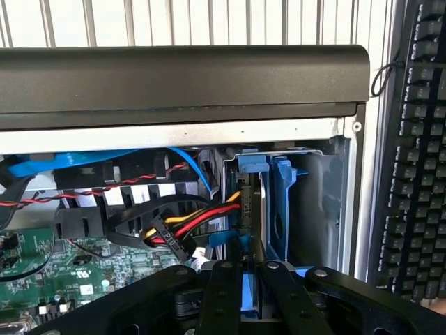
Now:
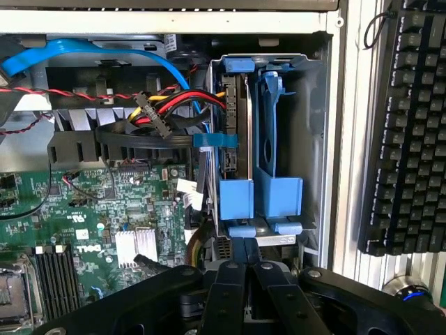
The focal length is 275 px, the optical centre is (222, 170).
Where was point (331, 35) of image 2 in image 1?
[348, 139]
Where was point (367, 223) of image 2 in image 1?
[375, 269]
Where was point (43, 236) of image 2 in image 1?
[47, 292]
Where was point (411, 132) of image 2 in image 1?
[419, 182]
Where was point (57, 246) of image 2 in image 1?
[61, 306]
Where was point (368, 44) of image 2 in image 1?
[376, 92]
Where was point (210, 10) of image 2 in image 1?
[225, 121]
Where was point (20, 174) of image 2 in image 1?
[23, 233]
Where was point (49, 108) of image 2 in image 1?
[54, 187]
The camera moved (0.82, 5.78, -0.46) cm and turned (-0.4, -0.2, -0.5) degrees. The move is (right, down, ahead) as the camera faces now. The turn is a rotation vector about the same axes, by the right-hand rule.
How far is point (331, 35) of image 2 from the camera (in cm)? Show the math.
In image 1: (348, 139)
Lens distortion: small
With the camera's turn undone = (348, 139) rotated by (0.4, 0.2, 0.5) degrees = (350, 138)
Disparity in y = 138 - 35 = 103 px
Pixels from centre = 138 - 170 = -32 px
Depth = (focal length * move down - pixels from centre * move ahead) / disparity = (275 * 5.78 - (-32) * (-0.46)) / 103 = (1589.5 - 14.72) / 103 = 1574.78 / 103 = 15.3 cm
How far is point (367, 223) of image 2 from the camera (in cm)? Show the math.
In image 1: (375, 269)
Lens distortion: small
With the camera's turn undone = (375, 269) rotated by (0.4, 0.2, 0.5) degrees = (375, 268)
Disparity in y = 268 - 223 = 45 px
Pixels from centre = 268 - 170 = 98 px
Depth = (focal length * move down - pixels from centre * move ahead) / disparity = (275 * 5.78 - 98 * (-0.46)) / 45 = (1589.5 - (-45.08)) / 45 = 1634.58 / 45 = 36.3 cm
